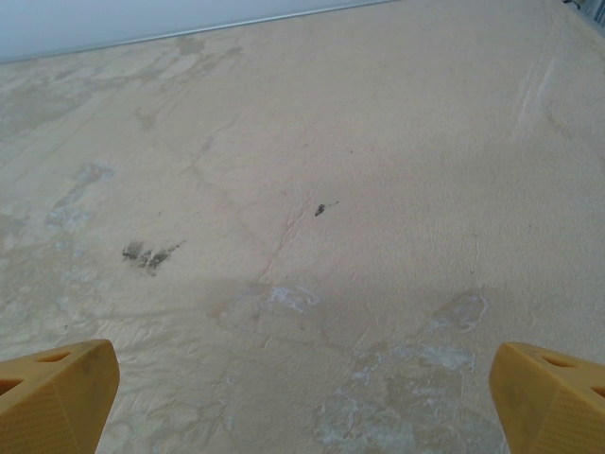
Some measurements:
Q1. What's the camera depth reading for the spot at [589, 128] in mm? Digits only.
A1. 219

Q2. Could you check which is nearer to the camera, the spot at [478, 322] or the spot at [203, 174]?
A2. spot at [478, 322]

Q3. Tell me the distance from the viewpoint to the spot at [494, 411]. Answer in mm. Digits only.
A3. 137

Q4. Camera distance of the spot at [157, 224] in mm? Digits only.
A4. 218

